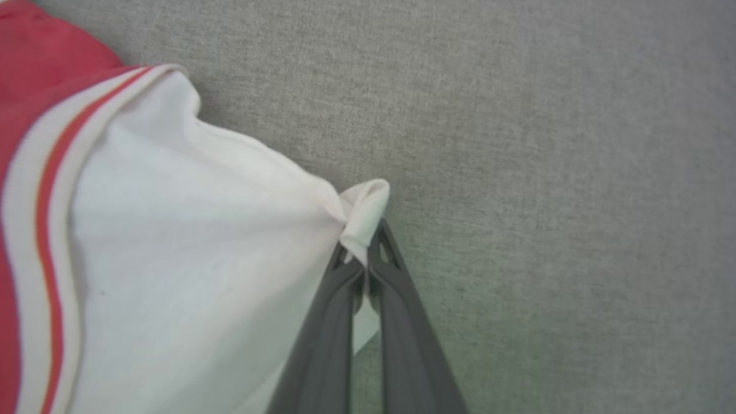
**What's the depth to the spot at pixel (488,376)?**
11.2 centimetres.

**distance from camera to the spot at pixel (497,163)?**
12.2 centimetres.

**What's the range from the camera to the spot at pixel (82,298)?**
9.7 centimetres.

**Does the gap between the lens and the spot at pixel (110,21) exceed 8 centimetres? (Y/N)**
Y.

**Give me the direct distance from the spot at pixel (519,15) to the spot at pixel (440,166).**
8.5 centimetres.

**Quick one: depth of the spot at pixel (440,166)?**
11.8 centimetres.

